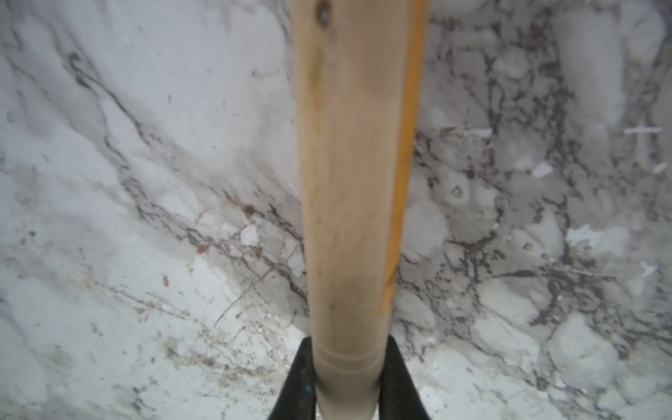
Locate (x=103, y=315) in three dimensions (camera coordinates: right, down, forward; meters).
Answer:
(-0.100, 0.040, 0.099)

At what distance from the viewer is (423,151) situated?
0.076 m

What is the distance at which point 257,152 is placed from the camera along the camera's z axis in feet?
0.256

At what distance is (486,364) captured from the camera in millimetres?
100

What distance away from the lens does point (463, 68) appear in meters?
0.069

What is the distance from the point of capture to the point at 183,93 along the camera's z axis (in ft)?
0.242

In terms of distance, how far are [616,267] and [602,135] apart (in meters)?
0.047

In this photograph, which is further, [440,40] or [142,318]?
[142,318]

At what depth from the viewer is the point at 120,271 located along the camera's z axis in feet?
0.305

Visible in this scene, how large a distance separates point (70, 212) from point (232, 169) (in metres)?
0.064

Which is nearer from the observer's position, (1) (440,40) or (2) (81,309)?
(1) (440,40)

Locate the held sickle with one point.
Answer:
(349, 181)

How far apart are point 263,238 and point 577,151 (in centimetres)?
10.8

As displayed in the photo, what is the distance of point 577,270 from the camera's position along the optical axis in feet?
0.285

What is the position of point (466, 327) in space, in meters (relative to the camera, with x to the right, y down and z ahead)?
(0.051, 0.043, 0.095)

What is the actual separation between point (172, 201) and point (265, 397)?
92 mm

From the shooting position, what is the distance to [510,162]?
77 millimetres
